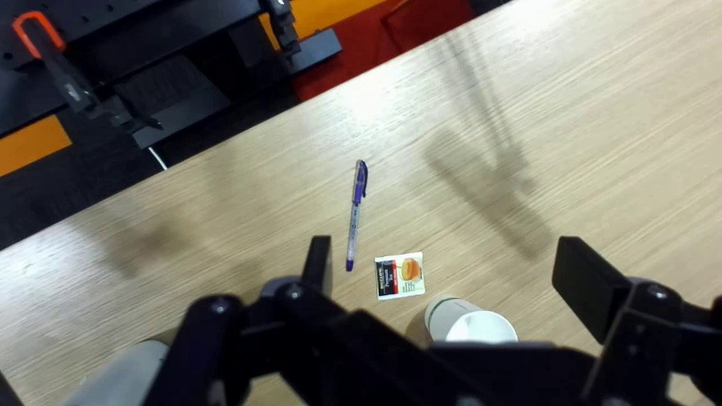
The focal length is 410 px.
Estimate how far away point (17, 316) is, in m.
0.469
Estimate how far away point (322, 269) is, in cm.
12.9
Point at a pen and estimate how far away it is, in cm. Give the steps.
Position in the image: (362, 171)
Edges: (351, 270), (362, 161)
Apparent size = √((362 - 351)² + (270 - 161)²) = 110 px
True size ≈ 14.1 cm
Distance = focal length · true size / apparent size = 410 · 14.1 / 110 = 52.6 cm
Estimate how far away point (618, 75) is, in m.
0.594
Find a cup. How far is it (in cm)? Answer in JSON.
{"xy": [459, 322], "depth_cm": 45.5}
